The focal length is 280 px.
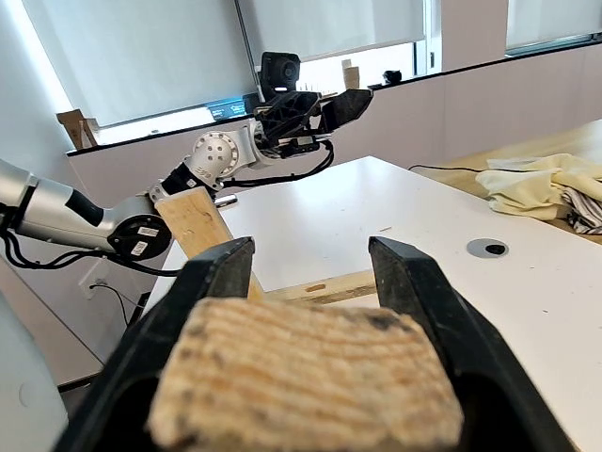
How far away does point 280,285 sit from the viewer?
1.627 feet

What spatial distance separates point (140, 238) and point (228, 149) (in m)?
0.168

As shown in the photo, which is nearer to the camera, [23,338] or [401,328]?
[401,328]

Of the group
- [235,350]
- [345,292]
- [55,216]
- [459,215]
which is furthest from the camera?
[459,215]

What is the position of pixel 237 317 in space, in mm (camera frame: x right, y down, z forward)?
(-15, 18, 61)

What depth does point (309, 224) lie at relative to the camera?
2.292 ft

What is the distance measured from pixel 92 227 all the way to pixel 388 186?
2.247ft

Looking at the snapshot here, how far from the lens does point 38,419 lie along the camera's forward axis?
23.8cm

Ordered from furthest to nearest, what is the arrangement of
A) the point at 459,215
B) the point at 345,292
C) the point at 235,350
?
the point at 459,215 → the point at 345,292 → the point at 235,350

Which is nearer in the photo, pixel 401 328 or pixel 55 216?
pixel 401 328

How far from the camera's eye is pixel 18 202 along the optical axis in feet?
1.022

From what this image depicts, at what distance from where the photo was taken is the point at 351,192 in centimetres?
83.3

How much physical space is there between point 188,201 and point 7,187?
0.211 meters

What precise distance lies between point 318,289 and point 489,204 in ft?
1.282

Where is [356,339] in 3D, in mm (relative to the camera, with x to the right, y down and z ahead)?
(10, 22, 61)

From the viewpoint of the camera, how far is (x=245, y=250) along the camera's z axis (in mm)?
96

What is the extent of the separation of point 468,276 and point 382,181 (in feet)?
1.626

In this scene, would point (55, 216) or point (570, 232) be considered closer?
point (55, 216)

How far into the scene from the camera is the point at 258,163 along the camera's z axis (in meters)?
0.389

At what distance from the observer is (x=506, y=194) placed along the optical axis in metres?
0.527

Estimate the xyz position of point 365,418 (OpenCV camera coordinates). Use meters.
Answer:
(0.010, 0.032, 0.051)

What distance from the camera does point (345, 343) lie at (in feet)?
0.197
